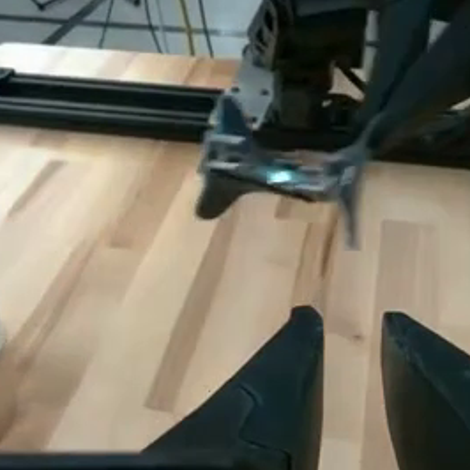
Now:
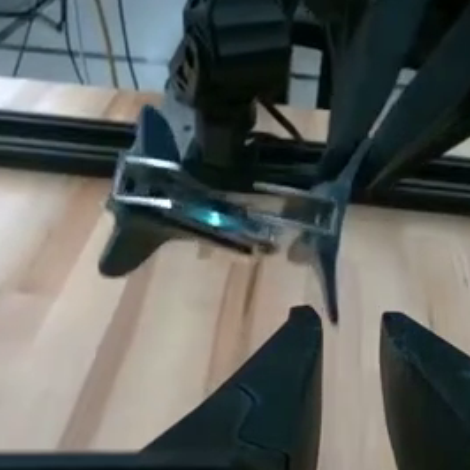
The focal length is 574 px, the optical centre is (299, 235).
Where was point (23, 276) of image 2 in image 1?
[117, 232]
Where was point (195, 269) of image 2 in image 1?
[273, 228]
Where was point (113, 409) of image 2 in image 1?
[201, 354]
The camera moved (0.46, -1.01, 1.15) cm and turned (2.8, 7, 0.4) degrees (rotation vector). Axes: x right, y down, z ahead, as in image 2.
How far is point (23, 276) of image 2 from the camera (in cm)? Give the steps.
In image 1: (117, 232)
Lens distortion: small
Without the rotation = (117, 232) rotated by (-2.8, -7, -0.4) degrees = (36, 262)
Parallax in y = 262 − 276 = -14 px
Pixels from centre = 262 − 235 = 27 px
Depth = (focal length × move down − pixels from centre × move ahead) ÷ parallax = (574 × (-1.01) − 27 × 1.15) ÷ (-14) = (-579.74 − 31.05) ÷ (-14) = -610.79 ÷ (-14) = 43.6 cm
